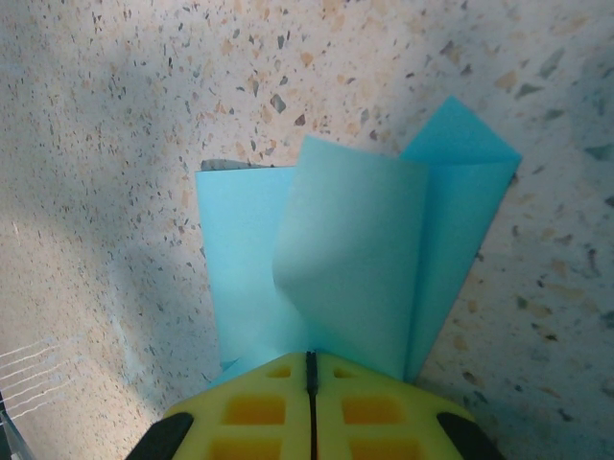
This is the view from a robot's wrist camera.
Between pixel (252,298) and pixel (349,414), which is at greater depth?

pixel (252,298)

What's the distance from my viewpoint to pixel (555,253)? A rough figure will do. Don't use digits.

fifty-six millimetres

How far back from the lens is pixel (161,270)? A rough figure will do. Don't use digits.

one hundred thirty-eight millimetres

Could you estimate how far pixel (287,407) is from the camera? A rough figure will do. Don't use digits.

sixty-six millimetres

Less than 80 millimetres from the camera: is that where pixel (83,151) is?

no

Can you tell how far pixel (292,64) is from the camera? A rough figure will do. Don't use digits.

eighty millimetres

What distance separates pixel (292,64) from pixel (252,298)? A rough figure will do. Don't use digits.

sixty millimetres

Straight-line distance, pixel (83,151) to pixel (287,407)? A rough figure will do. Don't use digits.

one hundred forty-nine millimetres

